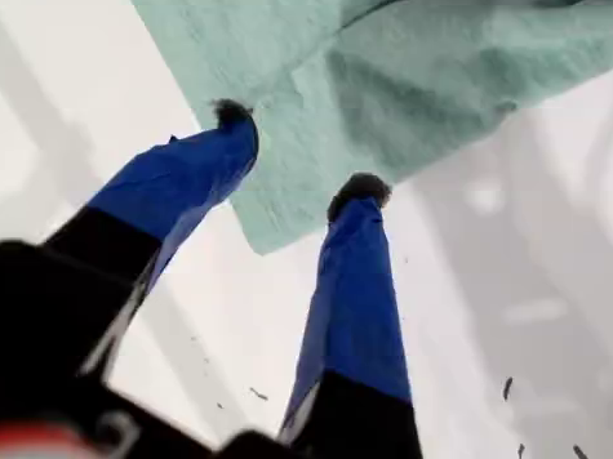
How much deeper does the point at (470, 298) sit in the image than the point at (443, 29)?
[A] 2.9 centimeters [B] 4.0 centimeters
B
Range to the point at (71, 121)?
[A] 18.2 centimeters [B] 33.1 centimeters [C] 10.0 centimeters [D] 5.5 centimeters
B
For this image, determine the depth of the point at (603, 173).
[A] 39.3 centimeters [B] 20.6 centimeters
B
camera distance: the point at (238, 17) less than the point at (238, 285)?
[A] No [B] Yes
B
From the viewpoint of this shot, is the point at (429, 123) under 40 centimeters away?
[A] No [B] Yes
B
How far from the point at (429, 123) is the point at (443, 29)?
3.4 centimeters.
